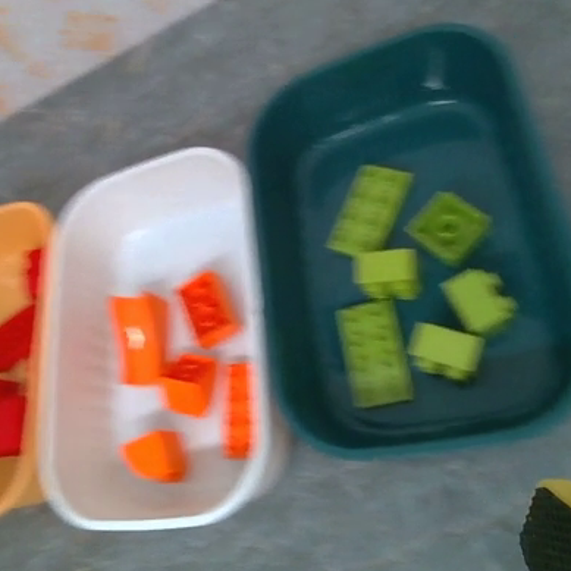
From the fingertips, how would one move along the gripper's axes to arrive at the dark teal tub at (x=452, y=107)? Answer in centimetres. 14.3 cm right, 1.6 cm up, 32.7 cm forward
